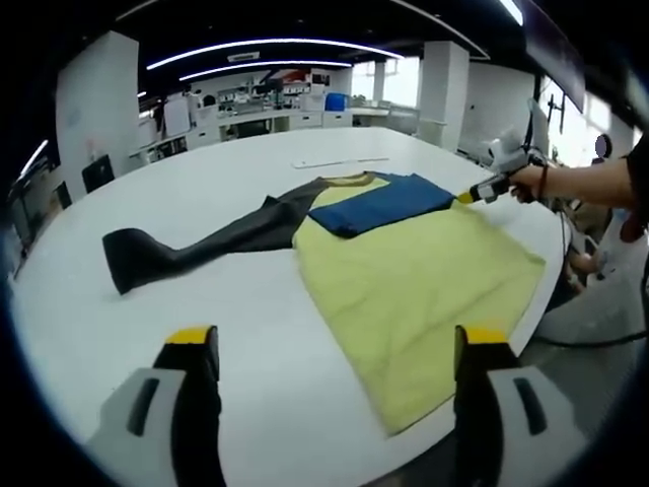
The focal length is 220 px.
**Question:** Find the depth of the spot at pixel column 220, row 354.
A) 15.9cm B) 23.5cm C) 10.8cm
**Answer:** A

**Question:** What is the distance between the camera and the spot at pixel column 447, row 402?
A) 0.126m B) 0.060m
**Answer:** A

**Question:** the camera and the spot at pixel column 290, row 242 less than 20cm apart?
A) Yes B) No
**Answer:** B

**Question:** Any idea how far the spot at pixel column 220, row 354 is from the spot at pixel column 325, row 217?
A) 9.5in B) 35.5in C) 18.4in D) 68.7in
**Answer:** A

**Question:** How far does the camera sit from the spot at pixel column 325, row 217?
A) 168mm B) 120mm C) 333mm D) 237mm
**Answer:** C

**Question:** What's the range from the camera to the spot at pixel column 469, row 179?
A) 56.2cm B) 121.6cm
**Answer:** A

